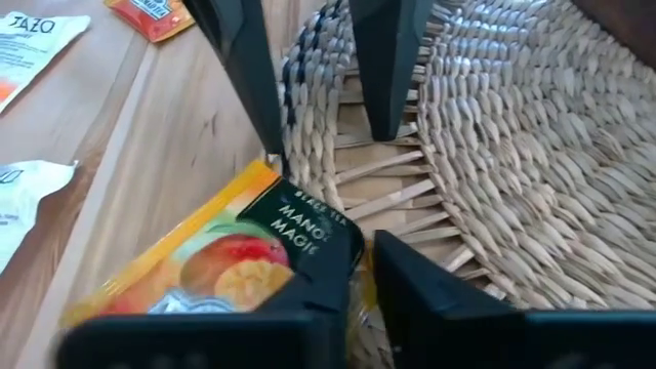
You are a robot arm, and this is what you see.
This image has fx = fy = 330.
Work out how far the spot at <36, 212> is from the camera's viewpoint. Answer in cm. Tell me briefly.
=> Close to 13.1 cm.
Q: distance between the spot at <522, 197> and the wicker mat at <513, 144>? Answer in cm. Tell me briefly.
=> Just about 2.2 cm.
Which of these is closer to the viewer: the spot at <271, 66> or the spot at <529, 68>? Answer in a sentence.
=> The spot at <271, 66> is nearer the lens.
is the spot at <13, 150> behind the spot at <522, 197> depth-wise
=> Yes
